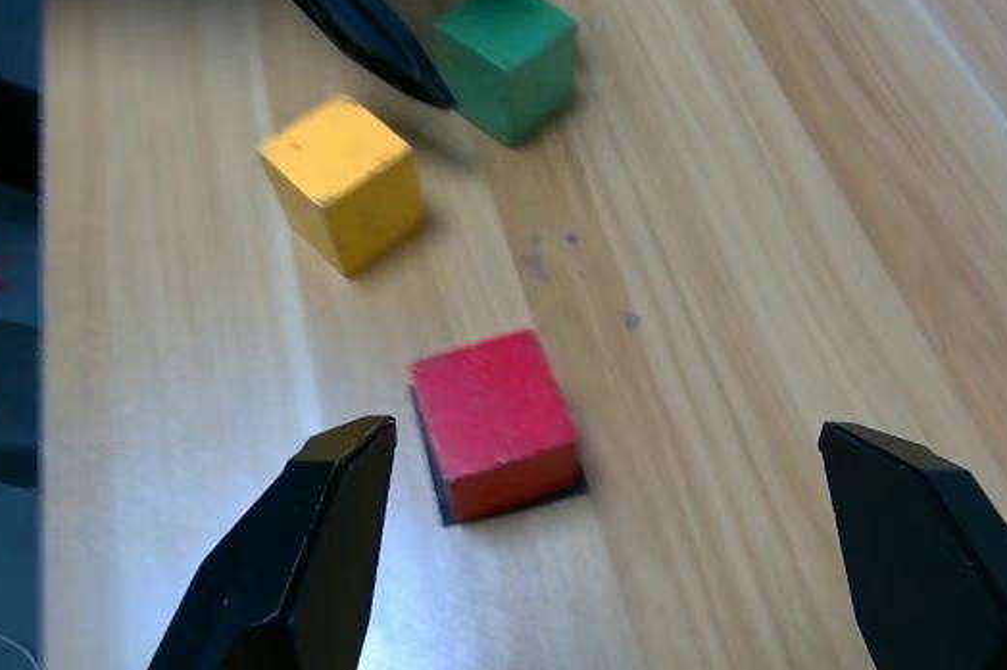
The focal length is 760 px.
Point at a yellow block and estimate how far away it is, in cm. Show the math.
Location: (344, 177)
Opposite edges: (303, 118), (391, 246)
Size in pixels = sqrt((391 - 303)^2 + (246 - 118)^2) = 155 px
Physical size: about 5.4 cm
Distance = focal length * physical size / size in pixels = 760 * 5.4 / 155 = 26.5 cm
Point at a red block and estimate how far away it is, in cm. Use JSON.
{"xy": [502, 432], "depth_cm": 21.7}
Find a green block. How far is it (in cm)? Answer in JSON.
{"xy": [506, 45], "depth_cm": 28.4}
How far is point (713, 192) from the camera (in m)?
0.308
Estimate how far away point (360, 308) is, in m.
0.279
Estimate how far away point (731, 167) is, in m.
0.314
